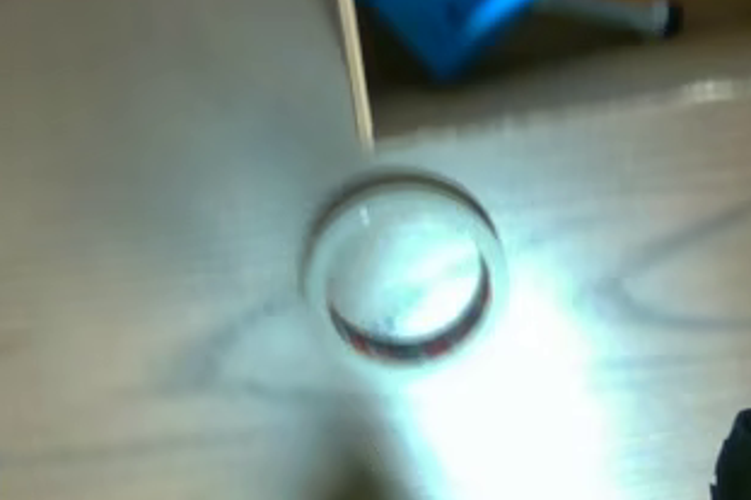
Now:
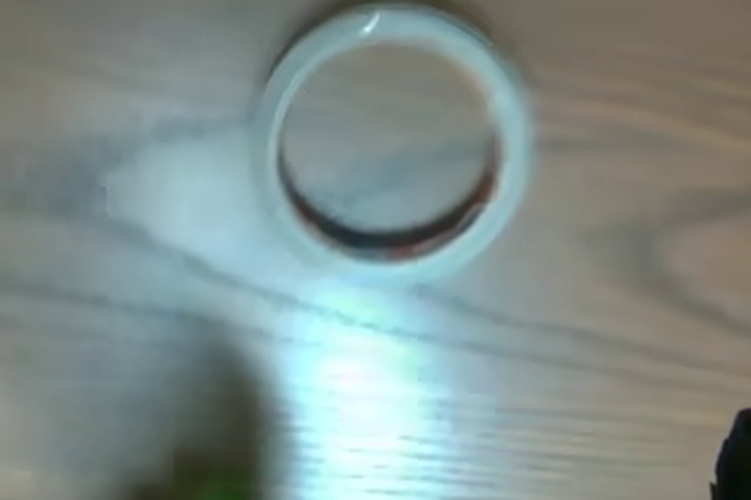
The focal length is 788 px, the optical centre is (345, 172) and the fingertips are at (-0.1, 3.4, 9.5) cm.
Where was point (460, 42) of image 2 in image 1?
[431, 202]
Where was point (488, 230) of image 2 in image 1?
[497, 316]
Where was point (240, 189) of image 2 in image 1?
[312, 339]
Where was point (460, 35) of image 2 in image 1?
[429, 197]
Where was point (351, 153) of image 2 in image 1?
[383, 291]
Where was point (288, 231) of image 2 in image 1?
[353, 359]
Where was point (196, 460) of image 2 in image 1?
out of view
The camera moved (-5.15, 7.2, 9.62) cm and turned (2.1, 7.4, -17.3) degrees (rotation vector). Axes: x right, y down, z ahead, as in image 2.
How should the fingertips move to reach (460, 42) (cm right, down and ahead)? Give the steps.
Same point in image 1: (431, 202)
Lens distortion: small
With the camera's turn undone = (431, 202) rotated by (-2.1, -7.4, 17.3) degrees = (313, 239)
Disparity in y = 239 − 42 = 197 px
Pixels from centre = 239 − 172 = 67 px
Depth = (focal length × move down − pixels from centre × move ahead) ÷ disparity = (788 × 7.2 − 67 × 9.62) ÷ 197 = (5673.6 − 644.54) ÷ 197 = 5029.06 ÷ 197 = 25.5 cm
Right of the camera = (x − centre x) × depth ÷ focal length = (460 − 345) × 25.5 ÷ 788 = 3.7 cm
Down from the camera = (y − centre y) × depth ÷ focal length = (42 − 172) × 25.5 ÷ 788 = -4.2 cm
From the fingertips = (right, down, depth) − fingertips = (3.7, -4.2, 25.5) − (-0.1, 3.4, 9.5) = (3.8, -7.6, 16.0) cm
Between the fingers? no
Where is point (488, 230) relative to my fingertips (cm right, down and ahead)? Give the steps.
Same point in image 1: (497, 316)
Lens distortion: small
With the camera's turn undone = (497, 316) rotated by (-2.1, -7.4, 17.3) degrees = (342, 367)
Disparity in x = 342 − 488 = -146 px
Pixels from centre = 342 − 345 = -3 px
Depth = (focal length × move right − pixels from centre × move ahead) ÷ disparity = (788 × (-5.15) − (-3) × 9.62) ÷ (-146) = (-4058.2 − (-28.86)) ÷ (-146) = -4029.34 ÷ (-146) = 27.6 cm
Right of the camera = (x − centre x) × depth ÷ focal length = (488 − 345) × 27.6 ÷ 788 = 5.0 cm
Down from the camera = (y − centre y) × depth ÷ focal length = (230 − 172) × 27.6 ÷ 788 = 2.0 cm
From the fingertips = (right, down, depth) − fingertips = (5.0, 2.0, 27.6) − (-0.1, 3.4, 9.5) = (5.1, -1.4, 18.1) cm
Between the fingers? no
